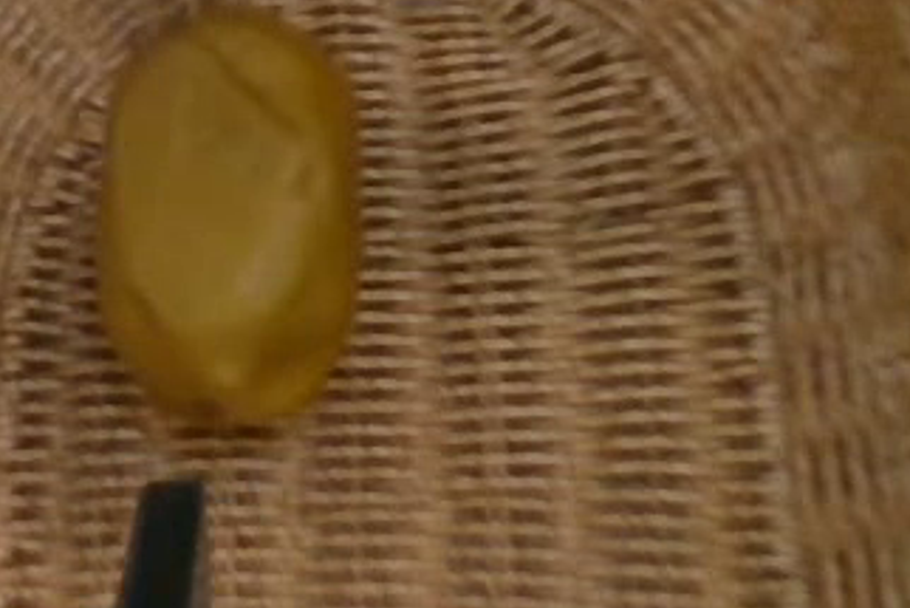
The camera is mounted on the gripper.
the potato @ (230, 221) aperture needed:
5.2 centimetres.
the potato @ (230, 221) estimated length:
8.8 centimetres.
